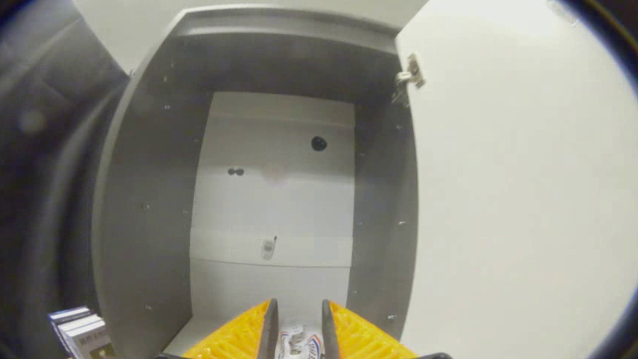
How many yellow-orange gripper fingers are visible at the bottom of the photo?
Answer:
Two yellow-orange gripper fingers are visible.
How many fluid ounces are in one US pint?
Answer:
16 fluid ounces
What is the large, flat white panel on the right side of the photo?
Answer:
An open cabinet door
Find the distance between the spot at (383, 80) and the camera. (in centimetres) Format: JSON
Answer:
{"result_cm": 39.2}
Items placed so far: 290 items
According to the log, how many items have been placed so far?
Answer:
So far, 290 items have been placed.
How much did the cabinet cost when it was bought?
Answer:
The photo can't tell us what the cabinet cost.
